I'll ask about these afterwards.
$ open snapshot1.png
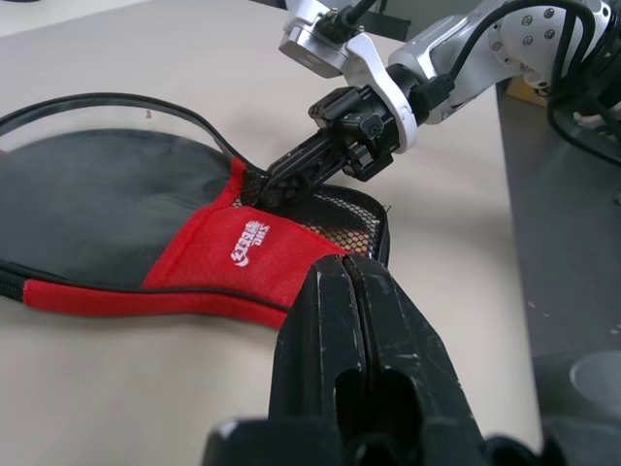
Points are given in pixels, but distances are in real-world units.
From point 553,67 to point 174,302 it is 10.5in.
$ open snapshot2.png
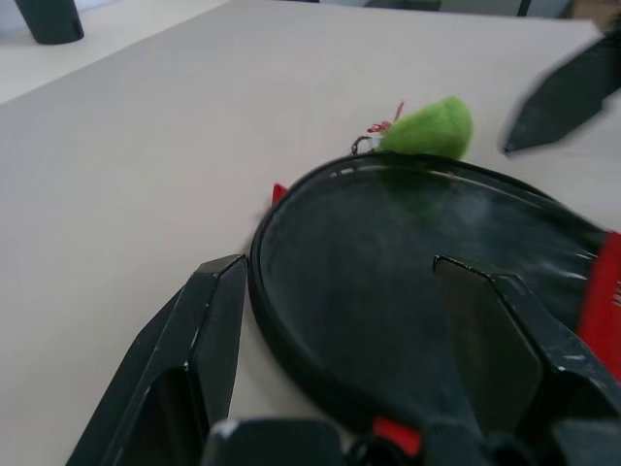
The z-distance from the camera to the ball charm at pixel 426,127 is 9.7in.
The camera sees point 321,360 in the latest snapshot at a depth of 5.9in.
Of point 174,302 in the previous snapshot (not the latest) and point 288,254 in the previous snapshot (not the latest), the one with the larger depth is point 288,254 in the previous snapshot (not the latest).
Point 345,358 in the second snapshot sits 6.0in from the camera.
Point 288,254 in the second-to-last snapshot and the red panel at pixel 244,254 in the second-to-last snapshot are 1.0in apart.
